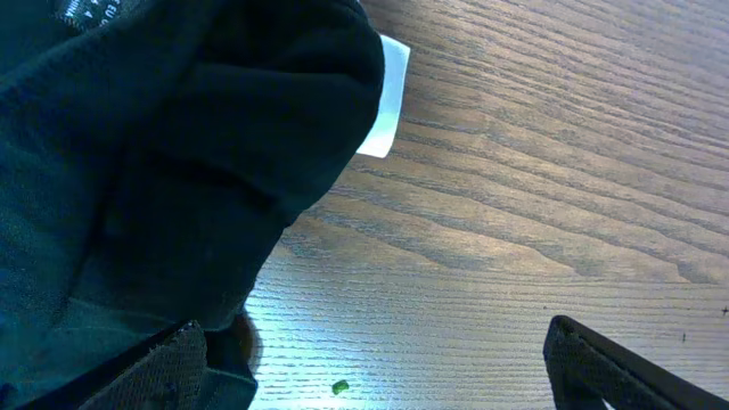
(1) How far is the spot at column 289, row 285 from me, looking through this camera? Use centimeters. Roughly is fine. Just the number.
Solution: 17
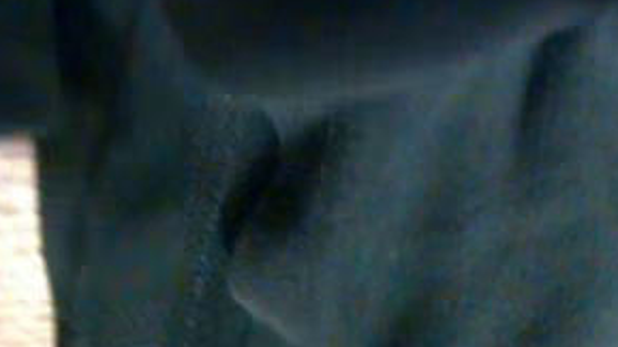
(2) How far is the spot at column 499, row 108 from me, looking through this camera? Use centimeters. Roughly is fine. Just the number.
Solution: 12
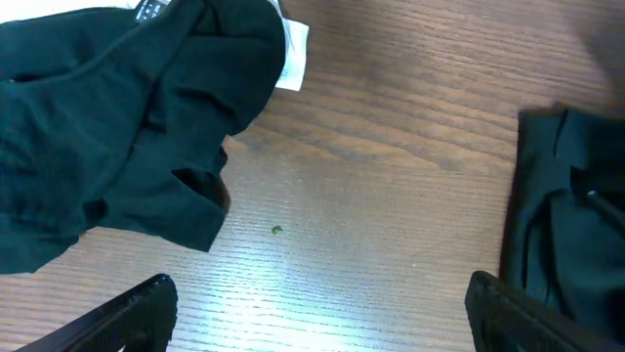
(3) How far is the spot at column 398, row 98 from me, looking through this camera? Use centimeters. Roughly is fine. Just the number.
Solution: 27
